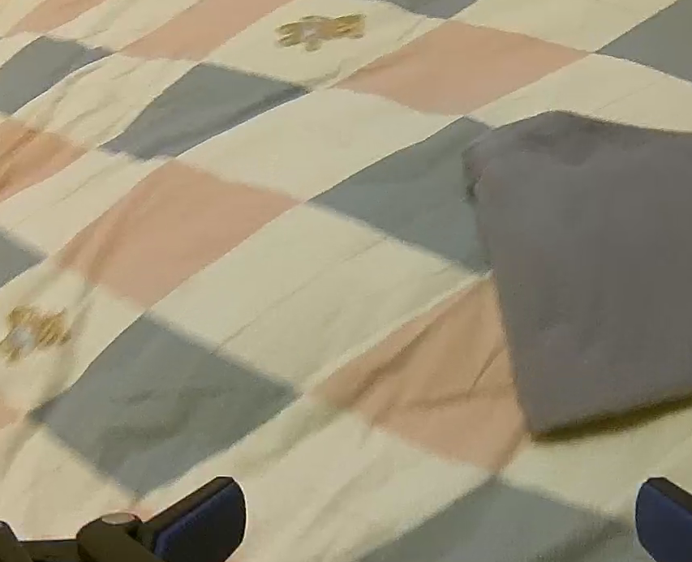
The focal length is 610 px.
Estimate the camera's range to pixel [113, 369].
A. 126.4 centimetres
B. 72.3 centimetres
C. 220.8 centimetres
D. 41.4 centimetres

D

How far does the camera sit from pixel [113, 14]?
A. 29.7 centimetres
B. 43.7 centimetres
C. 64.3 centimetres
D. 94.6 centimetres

C

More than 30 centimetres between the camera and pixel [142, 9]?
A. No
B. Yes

B

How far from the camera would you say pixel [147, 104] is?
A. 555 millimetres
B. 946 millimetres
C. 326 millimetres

A

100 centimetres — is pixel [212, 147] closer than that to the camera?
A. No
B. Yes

B

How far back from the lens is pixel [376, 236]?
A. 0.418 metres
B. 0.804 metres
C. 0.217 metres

A

